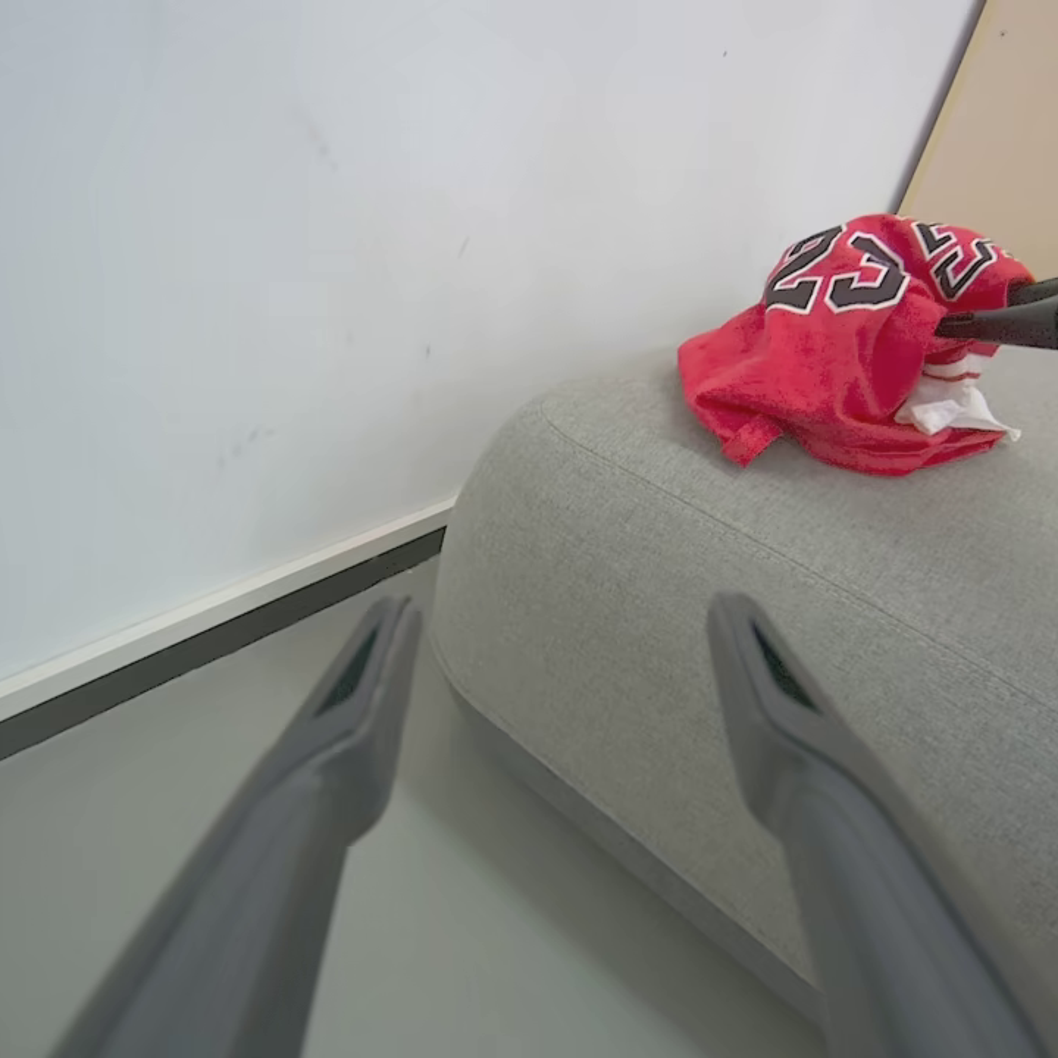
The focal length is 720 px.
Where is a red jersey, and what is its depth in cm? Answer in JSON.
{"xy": [853, 340], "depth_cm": 38.6}
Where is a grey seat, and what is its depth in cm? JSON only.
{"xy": [999, 619], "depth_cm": 34.8}
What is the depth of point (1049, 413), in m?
0.521
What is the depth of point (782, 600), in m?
0.376
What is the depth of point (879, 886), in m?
0.063
